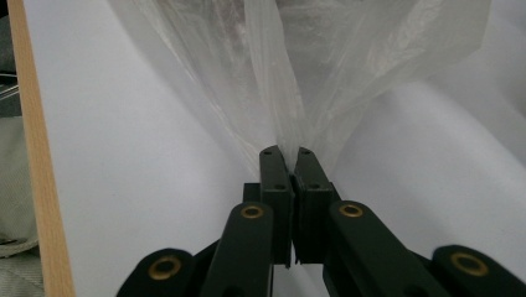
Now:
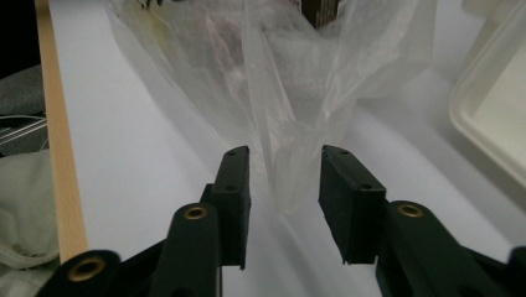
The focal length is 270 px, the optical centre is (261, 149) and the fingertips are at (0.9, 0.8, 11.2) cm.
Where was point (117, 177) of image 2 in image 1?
[99, 157]
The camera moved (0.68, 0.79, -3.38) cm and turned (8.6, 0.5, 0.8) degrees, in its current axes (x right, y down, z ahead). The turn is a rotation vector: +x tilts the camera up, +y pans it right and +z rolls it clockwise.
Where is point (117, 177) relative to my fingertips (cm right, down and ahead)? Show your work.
In image 1: (99, 157)
Lens distortion: small
Corrected for the turn = (99, 157) rotated by (-8.6, -0.5, -0.8) degrees = (93, 201)
Shift in x = 93 - 117 = -24 px
Pixels from centre = 93 - 261 = -168 px
Depth = (focal length * move right - pixels from centre * move ahead) / shift = (270 * 0.68 - (-168) * (-3.38)) / (-24) = (183.6 - 567.84) / (-24) = -384.24 / (-24) = 16.0 cm
Right of the camera = (x - centre x) * depth / focal length = (117 - 261) * 16.0 / 270 = -8.5 cm
Down from the camera = (y - centre y) * depth / focal length = (177 - 149) * 16.0 / 270 = 1.7 cm
Offset = (right, down, depth) - fingertips = (-8.5, 1.7, 16.0) - (0.9, 0.8, 11.2) = (-9.4, 0.9, 4.8) cm
Between the fingers? no
